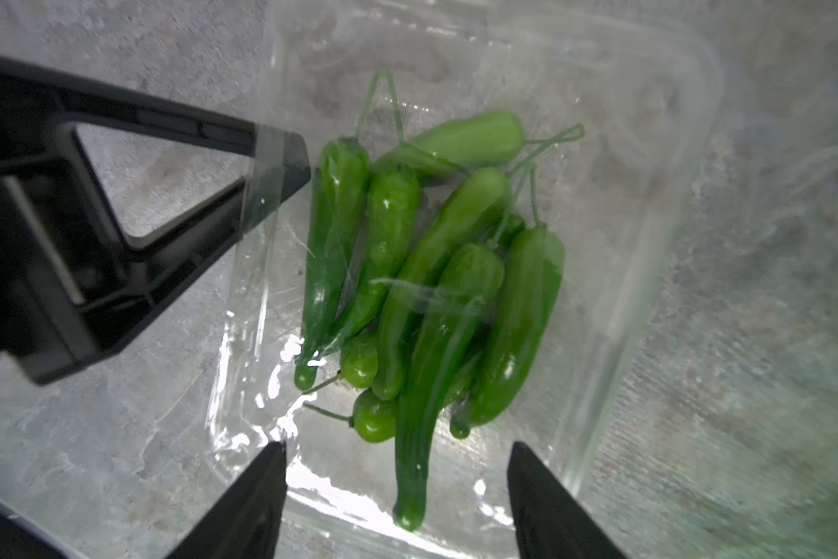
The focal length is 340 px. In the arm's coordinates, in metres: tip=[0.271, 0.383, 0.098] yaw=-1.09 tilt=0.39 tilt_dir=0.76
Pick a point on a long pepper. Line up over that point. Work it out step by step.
Long pepper: at (426, 382)
Spot straight below the gripper: (418, 400)
Offset right in the image ≈ 0.003 m
Offset up in the image ≈ 0.006 m
Image right, in the arm's axes = (cos(yaw), sin(yaw)) = (cos(-1.09), sin(-1.09)) = (0.462, -0.887)
Image up, in the arm's axes = (-sin(yaw), cos(yaw)) = (0.887, 0.462)
Move = offset right * image right + offset up * image up = 0.003 * (0.462, -0.887) + 0.006 * (0.887, 0.462) = (0.007, 0.000) m
Target = tip + move = (0.271, 0.383) + (0.007, 0.000) = (0.278, 0.383) m
Distance to move = sqrt(0.007^2 + 0.000^2) = 0.007 m
Already lined up (within 0.02 m)? 0.007 < 0.02, so yes
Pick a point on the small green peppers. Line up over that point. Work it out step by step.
Small green peppers: at (410, 259)
Spot straight below the gripper: (418, 400)
Offset right in the image ≈ -0.004 m
Offset up in the image ≈ 0.051 m
Image right, in the arm's axes = (cos(yaw), sin(yaw)) = (cos(-1.09), sin(-1.09)) = (0.462, -0.887)
Image up, in the arm's axes = (-sin(yaw), cos(yaw)) = (0.887, 0.462)
Move = offset right * image right + offset up * image up = -0.004 * (0.462, -0.887) + 0.051 * (0.887, 0.462) = (0.043, 0.027) m
Target = tip + move = (0.271, 0.383) + (0.043, 0.027) = (0.314, 0.410) m
Distance to move = sqrt(0.043^2 + 0.027^2) = 0.051 m
Already lined up (within 0.02 m)? 0.051 >= 0.02, so no
